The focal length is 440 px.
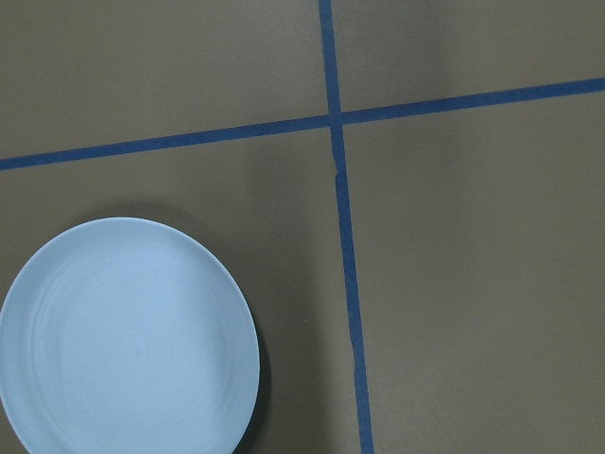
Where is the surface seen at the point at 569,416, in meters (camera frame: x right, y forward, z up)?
(0.204, 0.334, -0.147)

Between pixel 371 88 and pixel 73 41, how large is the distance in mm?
270

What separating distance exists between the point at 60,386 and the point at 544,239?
422mm

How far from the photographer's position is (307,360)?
1.184ft

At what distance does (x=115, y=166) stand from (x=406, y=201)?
252 millimetres

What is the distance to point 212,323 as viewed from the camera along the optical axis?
36.7 cm

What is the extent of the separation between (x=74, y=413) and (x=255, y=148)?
27.8 cm

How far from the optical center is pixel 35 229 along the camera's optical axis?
39.4 cm

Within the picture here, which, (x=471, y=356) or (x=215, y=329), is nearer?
(x=471, y=356)

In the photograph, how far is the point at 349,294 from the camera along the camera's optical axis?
1.171ft

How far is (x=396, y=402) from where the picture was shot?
1.151ft

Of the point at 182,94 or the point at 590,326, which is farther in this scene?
the point at 182,94

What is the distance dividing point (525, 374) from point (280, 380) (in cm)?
19.3

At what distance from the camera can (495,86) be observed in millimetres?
345

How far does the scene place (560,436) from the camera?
1.098 feet

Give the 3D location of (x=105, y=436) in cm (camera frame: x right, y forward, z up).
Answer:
(-17.1, 37.6, -18.2)

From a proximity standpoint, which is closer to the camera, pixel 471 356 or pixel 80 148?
pixel 471 356

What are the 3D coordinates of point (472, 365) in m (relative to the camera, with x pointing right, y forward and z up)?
(0.133, 0.344, -0.110)

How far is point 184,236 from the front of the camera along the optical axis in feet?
1.156

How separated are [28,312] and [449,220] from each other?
1.192ft

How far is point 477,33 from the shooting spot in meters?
0.347
